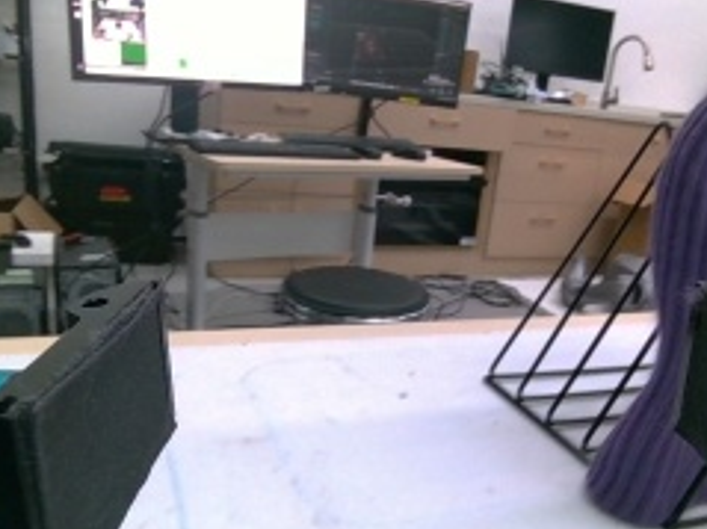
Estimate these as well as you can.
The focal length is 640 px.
- How much depth separates the surface at x=672, y=382 from the surface at x=554, y=370? (in m) Leave out the unit.
= 0.18
- Farther one, the surface at x=143, y=28 or the surface at x=386, y=131?
= surface at x=386, y=131
- Camera-to-surface at x=584, y=169 range? (in m) Leave out the unit.
= 3.27
- Distance between the surface at x=386, y=131 and the surface at x=584, y=169 please
(in m) Leave out the unit.
= 1.15
- distance camera the surface at x=1, y=84
(in m) Leave out the unit.
= 2.94
- Depth to the surface at x=610, y=28, please. (in m) Leave out the unit.
= 3.53
- Report the point-to-point distance between the surface at x=610, y=28 and the surface at x=143, y=28. (in m) Leave out the unit.
= 2.81
- Find the real distance, not the image one, between the surface at x=554, y=370 and the surface at x=1, y=84. (in m) Leave out the unit.
= 3.16
